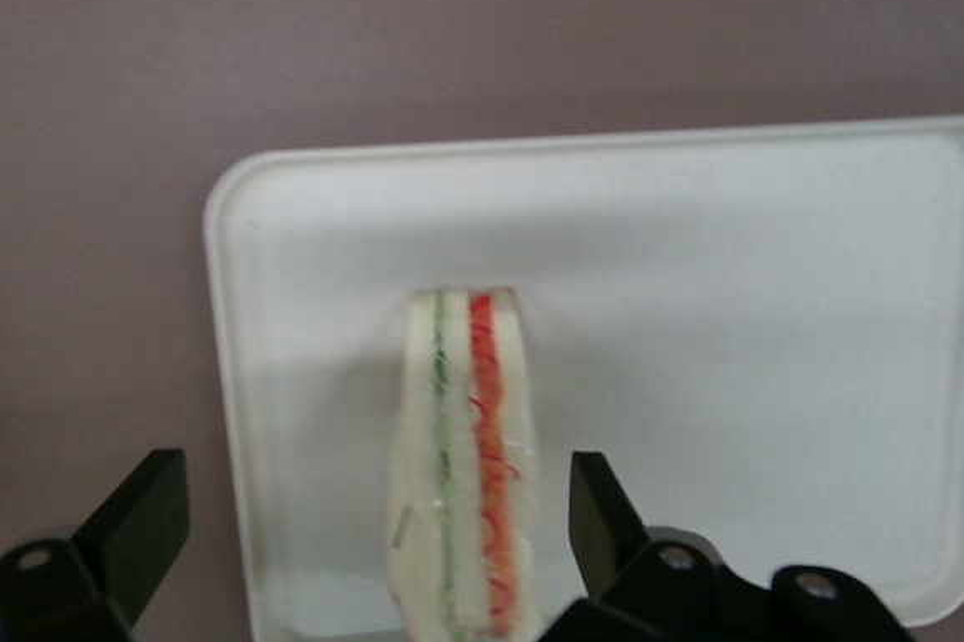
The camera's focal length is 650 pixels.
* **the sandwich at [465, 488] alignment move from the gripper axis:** right by 2.5 centimeters, down by 5.3 centimeters
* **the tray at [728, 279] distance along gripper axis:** 15.6 centimeters
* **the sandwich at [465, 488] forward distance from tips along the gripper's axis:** 7.9 centimeters
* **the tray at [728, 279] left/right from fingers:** right by 15.8 centimeters
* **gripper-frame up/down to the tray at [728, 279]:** up by 1.3 centimeters
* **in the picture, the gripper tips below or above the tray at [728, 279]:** below
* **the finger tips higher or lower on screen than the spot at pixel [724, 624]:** higher
